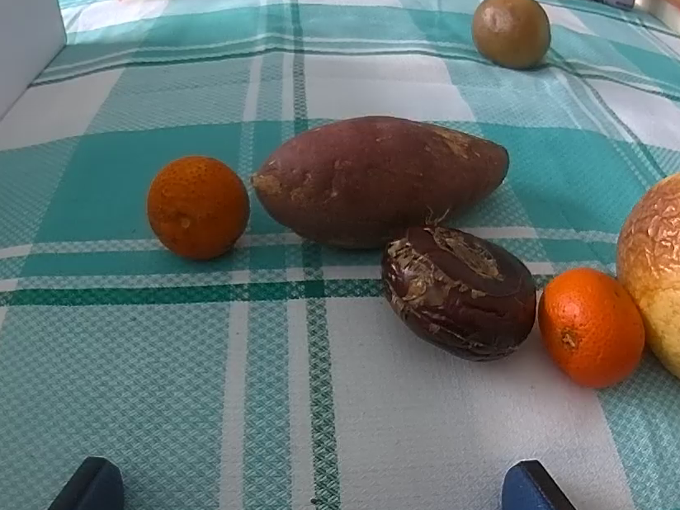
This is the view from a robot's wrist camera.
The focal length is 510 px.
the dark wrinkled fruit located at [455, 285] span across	44mm
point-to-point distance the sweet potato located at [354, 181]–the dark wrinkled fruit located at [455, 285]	41mm
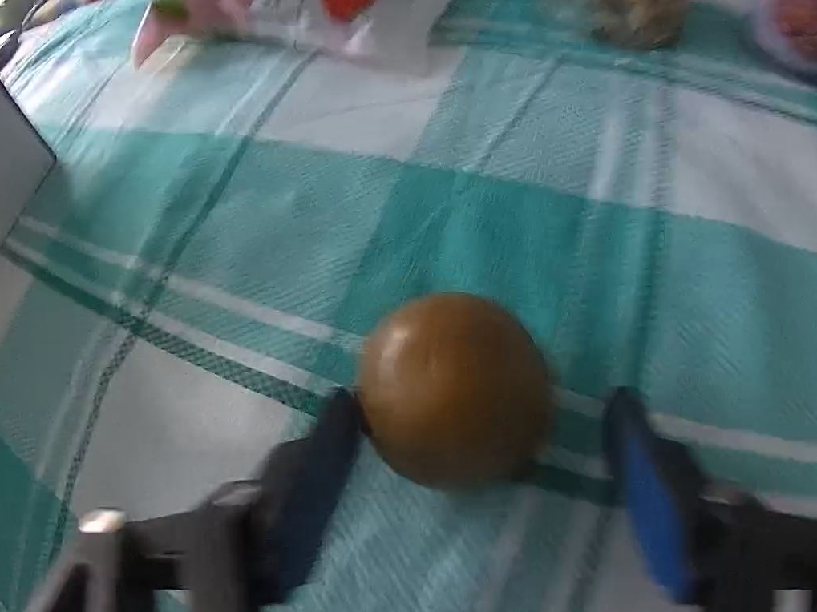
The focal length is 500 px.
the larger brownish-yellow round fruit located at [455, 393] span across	40mm
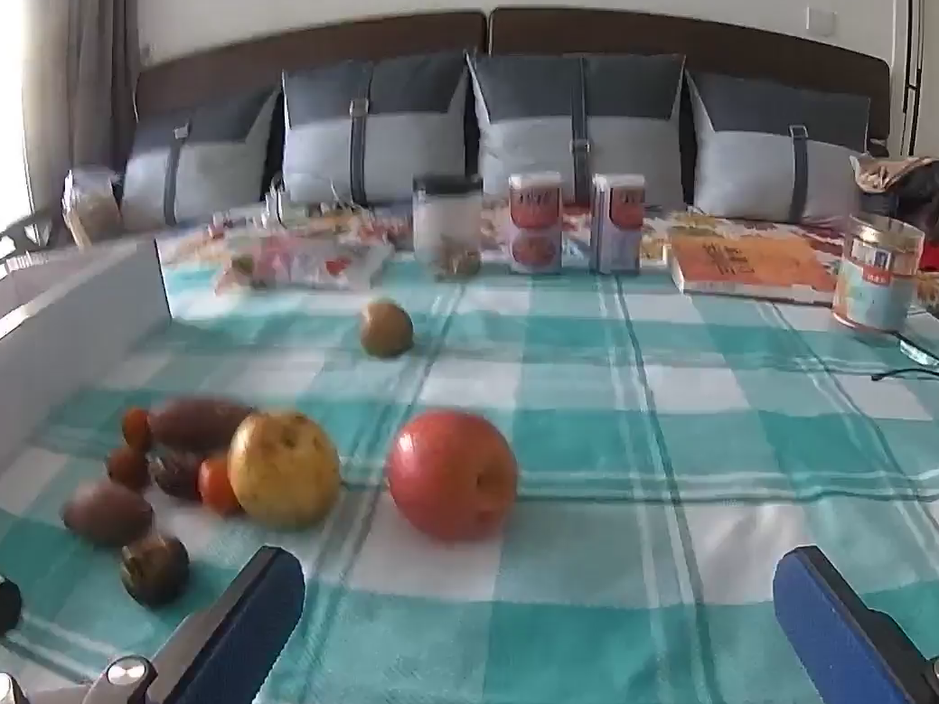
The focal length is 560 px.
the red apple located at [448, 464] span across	67mm
